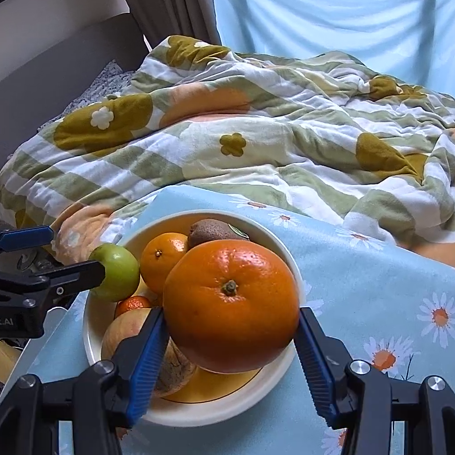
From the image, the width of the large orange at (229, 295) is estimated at 53 mm.
